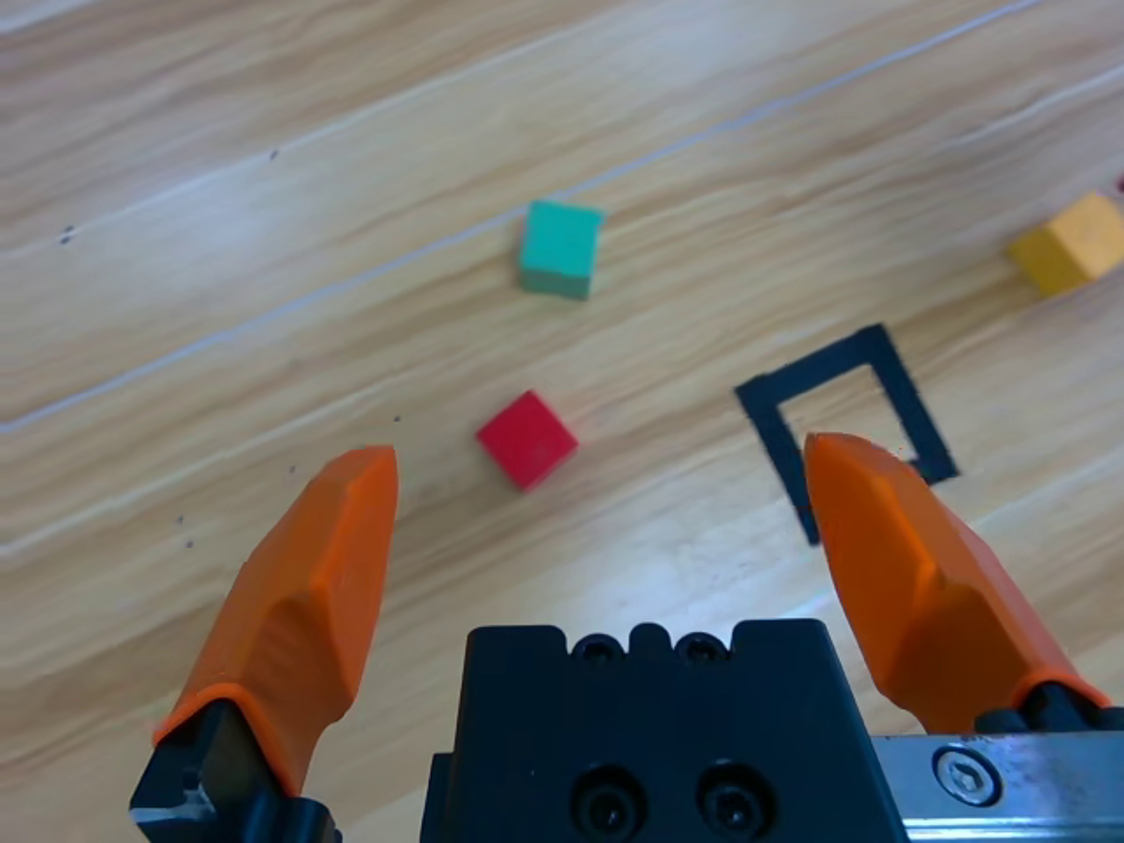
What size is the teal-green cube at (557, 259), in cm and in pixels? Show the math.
Actual size ≈ 5.0 cm
Endpoints: (552, 294), (567, 206)
Apparent size = √((567 − 552)² + (294 − 206)²) = 89 px
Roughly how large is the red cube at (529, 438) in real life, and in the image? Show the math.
Actual size ≈ 4.0 cm
Endpoints: (499, 465), (556, 416)
Apparent size = √((556 − 499)² + (465 − 416)²) = 75 px
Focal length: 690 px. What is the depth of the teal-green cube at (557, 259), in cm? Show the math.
Depth = focal length × actual size / apparent size = 690 × 5.0 / 89 = 38.8 cm
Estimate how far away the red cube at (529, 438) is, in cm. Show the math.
Depth = focal length × actual size / apparent size = 690 × 4.0 / 75 = 36.8 cm
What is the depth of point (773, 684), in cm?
7.4
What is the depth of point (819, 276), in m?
0.423
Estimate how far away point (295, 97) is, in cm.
43.5
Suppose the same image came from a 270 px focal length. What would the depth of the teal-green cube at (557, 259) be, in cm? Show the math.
Depth = focal length × actual size / apparent size = 270 × 5.0 / 89 = 15.2 cm
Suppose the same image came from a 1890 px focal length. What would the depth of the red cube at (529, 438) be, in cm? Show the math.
Depth = focal length × actual size / apparent size = 1890 × 4.0 / 75 = 100.8 cm
